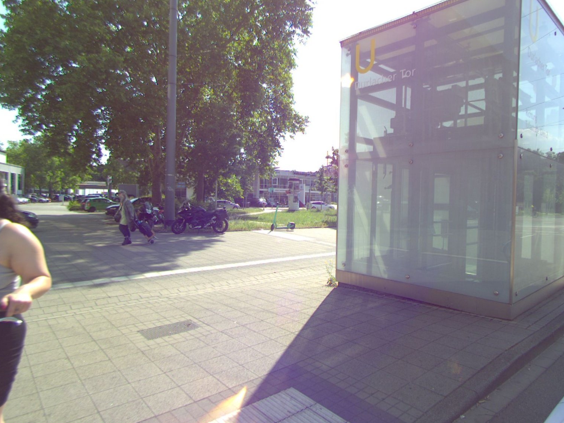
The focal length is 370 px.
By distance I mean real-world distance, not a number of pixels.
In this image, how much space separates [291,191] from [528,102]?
4213 centimetres

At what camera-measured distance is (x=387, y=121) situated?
584 cm

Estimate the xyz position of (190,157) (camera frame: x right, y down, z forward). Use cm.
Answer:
(-426, -243, 1728)

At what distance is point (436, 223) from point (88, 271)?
629cm

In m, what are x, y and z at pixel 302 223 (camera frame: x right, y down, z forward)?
(1.12, 0.61, 19.73)

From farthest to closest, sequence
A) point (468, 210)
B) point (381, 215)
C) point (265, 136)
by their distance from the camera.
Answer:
point (265, 136) > point (381, 215) > point (468, 210)

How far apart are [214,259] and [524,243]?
6276 mm

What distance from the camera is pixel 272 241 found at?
12.0 m

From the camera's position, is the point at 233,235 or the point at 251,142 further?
the point at 251,142

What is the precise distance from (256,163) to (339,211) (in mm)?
26475

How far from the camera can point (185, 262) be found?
8386 mm

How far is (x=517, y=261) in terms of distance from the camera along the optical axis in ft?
15.1

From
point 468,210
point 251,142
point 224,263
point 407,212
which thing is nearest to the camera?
point 468,210

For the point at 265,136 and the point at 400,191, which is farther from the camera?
the point at 265,136

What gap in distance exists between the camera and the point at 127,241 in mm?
10774

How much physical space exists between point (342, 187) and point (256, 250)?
14.6ft

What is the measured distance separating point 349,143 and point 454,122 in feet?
5.84

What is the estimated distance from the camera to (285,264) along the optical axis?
28.2 ft

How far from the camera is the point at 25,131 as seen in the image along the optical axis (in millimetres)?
26197

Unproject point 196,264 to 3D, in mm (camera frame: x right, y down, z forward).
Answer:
(-1867, 1124, 8164)

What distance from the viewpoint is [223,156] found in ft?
56.8

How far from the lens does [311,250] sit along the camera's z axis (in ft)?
35.0

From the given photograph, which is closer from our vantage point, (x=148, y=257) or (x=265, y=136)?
(x=148, y=257)
